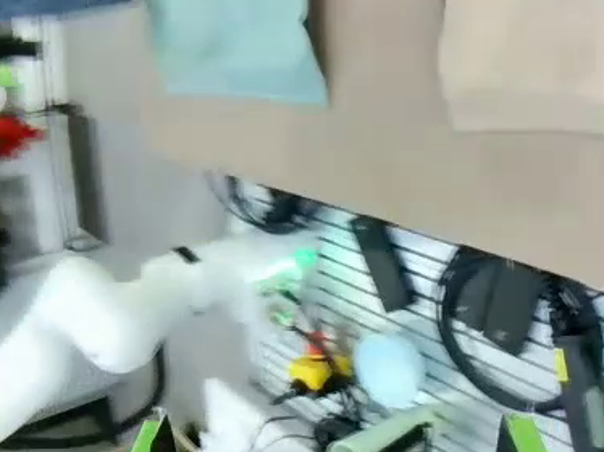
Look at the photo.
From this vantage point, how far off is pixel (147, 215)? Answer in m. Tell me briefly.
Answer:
Somewhere near 3.424 m.
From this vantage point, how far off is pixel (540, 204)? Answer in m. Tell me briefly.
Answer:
Somewhere near 0.474 m.
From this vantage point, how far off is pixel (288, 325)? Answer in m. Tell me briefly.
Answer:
Somewhere near 0.962 m.
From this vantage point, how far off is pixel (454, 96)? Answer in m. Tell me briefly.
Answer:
Somewhere near 0.493 m.
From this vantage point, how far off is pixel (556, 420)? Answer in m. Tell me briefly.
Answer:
Somewhere near 0.659 m.
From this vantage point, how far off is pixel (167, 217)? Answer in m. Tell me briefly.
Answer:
Somewhere near 3.207 m.
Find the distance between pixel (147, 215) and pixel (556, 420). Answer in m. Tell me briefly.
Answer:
3.045 m or so.
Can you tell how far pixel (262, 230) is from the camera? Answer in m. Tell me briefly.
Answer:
1.007 m or so.
